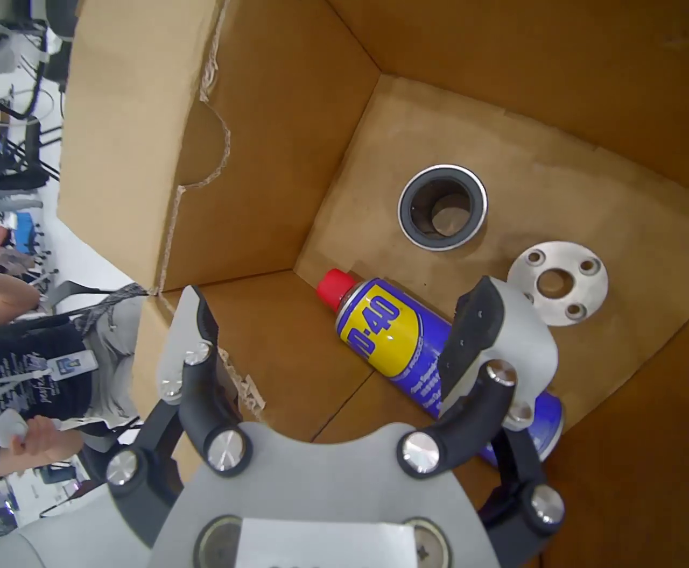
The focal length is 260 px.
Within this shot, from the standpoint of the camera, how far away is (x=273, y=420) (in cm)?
14.4

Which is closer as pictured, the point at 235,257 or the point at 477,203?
the point at 477,203

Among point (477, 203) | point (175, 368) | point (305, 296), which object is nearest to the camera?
point (175, 368)

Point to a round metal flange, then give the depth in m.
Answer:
(560,282), 0.168 m

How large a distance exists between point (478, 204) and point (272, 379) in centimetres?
16.6

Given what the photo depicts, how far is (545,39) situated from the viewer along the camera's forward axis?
0.097 meters

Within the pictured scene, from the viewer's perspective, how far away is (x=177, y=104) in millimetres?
136

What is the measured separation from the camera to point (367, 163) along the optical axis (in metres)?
0.243

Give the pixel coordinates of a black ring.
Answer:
(443, 207)

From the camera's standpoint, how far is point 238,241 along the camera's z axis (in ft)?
0.710

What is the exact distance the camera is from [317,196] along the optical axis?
0.862ft

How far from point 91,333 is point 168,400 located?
95.7cm

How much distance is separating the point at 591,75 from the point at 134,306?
39.04 inches

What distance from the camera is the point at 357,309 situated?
0.200 metres

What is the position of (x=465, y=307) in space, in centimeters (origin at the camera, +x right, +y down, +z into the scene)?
(5.0, 1.2, 9.6)

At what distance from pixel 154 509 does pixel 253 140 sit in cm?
18.9

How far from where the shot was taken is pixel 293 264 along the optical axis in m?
0.305

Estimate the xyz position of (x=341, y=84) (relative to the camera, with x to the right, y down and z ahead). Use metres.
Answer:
(0.006, -0.154, 0.199)

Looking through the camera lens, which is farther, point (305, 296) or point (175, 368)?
point (305, 296)
